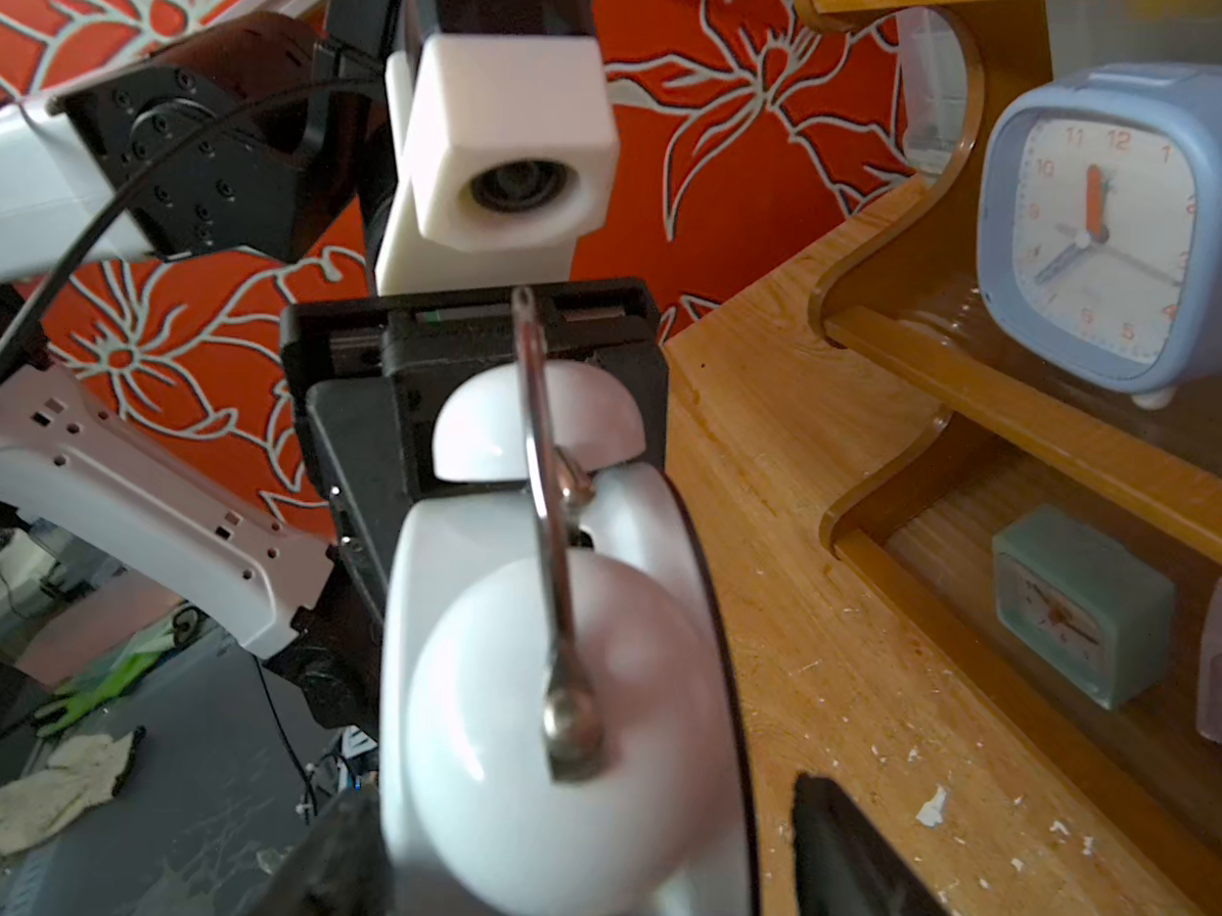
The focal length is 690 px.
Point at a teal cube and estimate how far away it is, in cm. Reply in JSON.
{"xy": [1081, 599], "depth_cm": 28.0}
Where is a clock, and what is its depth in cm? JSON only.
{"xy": [1156, 173], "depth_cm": 20.2}
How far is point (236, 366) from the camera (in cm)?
69.5
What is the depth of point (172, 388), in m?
0.69
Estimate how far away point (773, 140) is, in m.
0.72
